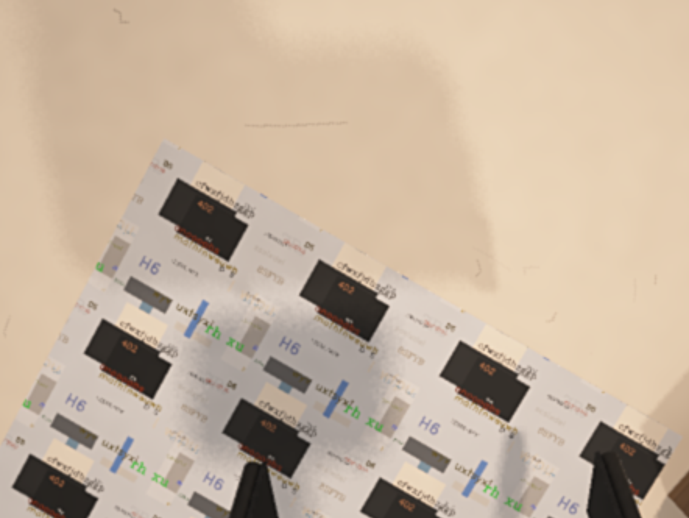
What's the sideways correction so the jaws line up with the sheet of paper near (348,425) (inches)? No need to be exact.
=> 1 in left
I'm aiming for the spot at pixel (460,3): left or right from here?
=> Right
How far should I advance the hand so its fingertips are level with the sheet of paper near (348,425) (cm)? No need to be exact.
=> 6 cm
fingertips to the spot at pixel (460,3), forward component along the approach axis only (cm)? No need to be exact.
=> 13 cm
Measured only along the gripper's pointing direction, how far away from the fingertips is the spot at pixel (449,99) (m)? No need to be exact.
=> 0.11 m
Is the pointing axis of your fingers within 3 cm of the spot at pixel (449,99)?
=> Nope
